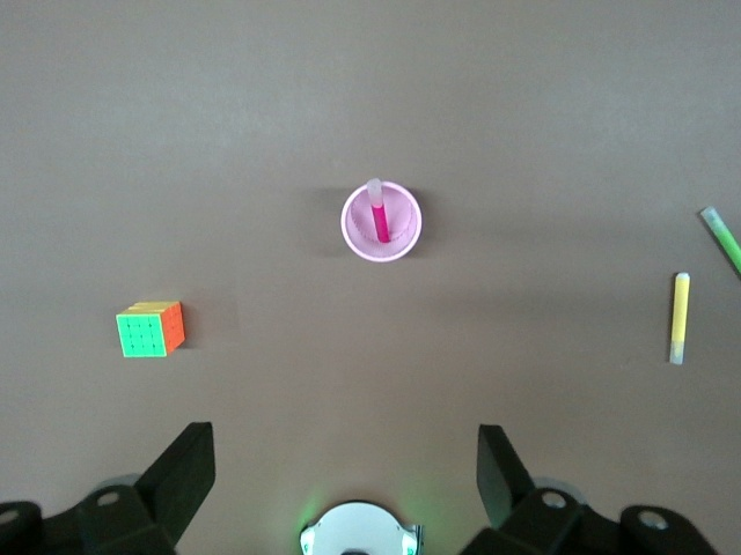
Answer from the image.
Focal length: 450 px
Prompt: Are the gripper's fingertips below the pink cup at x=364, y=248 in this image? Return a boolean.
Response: True.

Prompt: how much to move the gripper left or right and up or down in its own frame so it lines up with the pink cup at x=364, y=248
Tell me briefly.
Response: Go 2 millimeters left and 70 millimeters up.

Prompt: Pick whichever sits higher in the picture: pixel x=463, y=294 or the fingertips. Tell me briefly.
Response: Pixel x=463, y=294 is higher in the picture.

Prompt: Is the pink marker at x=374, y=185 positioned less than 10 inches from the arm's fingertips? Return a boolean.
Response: false

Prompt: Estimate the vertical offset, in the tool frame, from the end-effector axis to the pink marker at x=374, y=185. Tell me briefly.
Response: Shift 138 millimeters up.

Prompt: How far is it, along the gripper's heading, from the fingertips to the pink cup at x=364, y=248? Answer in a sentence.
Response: The gripper's remaining advance to be level with the pink cup at x=364, y=248 is 378 millimeters.

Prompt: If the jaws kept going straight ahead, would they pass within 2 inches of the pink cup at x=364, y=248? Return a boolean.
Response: false

